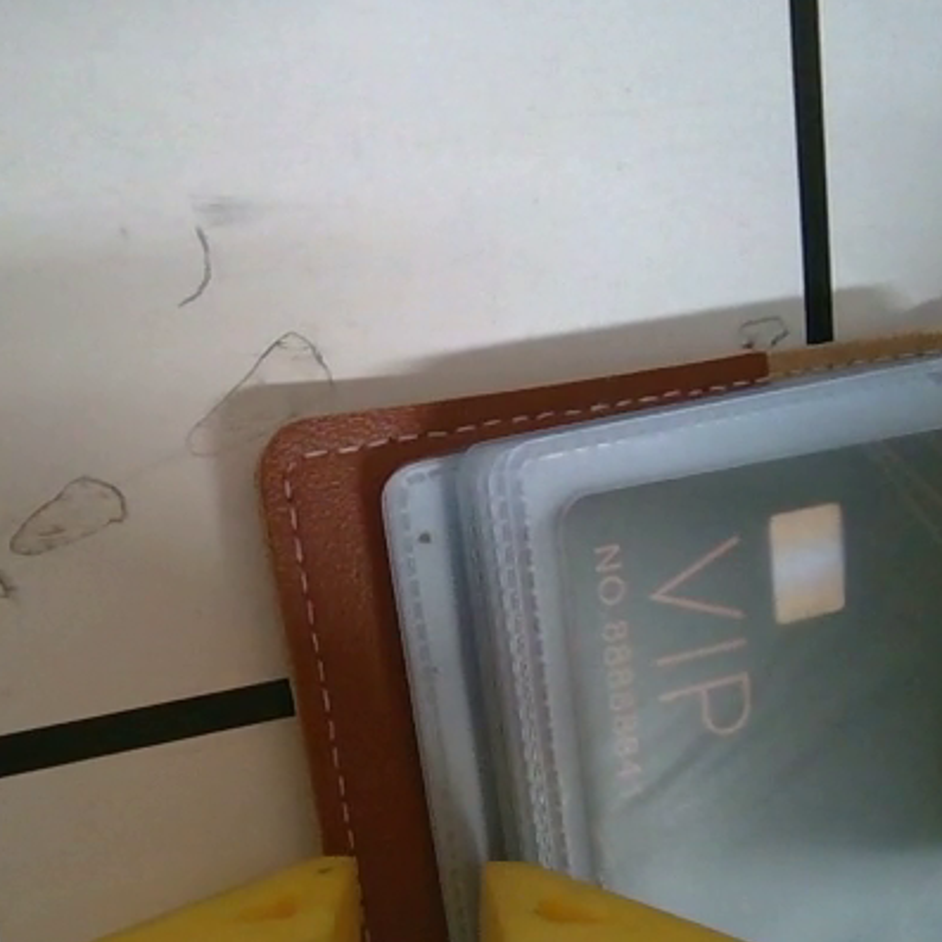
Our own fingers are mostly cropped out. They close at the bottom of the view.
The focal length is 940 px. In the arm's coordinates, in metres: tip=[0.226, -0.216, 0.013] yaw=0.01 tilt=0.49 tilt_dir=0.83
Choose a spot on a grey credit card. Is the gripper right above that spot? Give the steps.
Grey credit card: pixel (815, 772)
Where the gripper would land: (420, 904)
Offset right in the image ≈ 0.038 m
Offset up in the image ≈ 0.013 m
Image right, in the arm's axes = (cos(yaw), sin(yaw)) = (cos(0.01), sin(0.01)) = (1.000, 0.010)
Image up, in the arm's axes = (-sin(yaw), cos(yaw)) = (-0.010, 1.000)
Move = offset right × image right + offset up × image up = 0.038 × (1.000, 0.010) + 0.013 × (-0.010, 1.000) = (0.038, 0.013) m
Goal = tip + move = (0.226, -0.216) + (0.038, 0.013) = (0.264, -0.203) m
Length of the move = √(0.038² + 0.013²) = 0.040 m
Lined up (within 0.02 m)? 0.040 ≥ 0.02, so no
